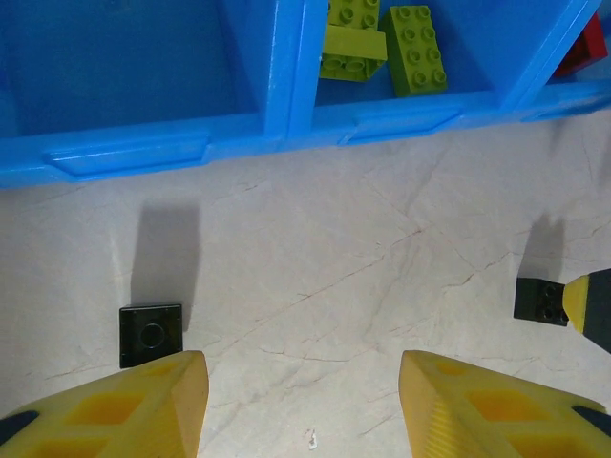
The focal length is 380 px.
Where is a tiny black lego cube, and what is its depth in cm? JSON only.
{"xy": [149, 328], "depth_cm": 19.9}
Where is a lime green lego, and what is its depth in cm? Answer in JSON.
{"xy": [353, 52], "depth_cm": 23.4}
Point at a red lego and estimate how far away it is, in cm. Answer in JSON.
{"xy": [588, 50], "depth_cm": 29.5}
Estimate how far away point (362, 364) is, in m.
0.252
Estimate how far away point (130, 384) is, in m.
0.072
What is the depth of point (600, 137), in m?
0.334
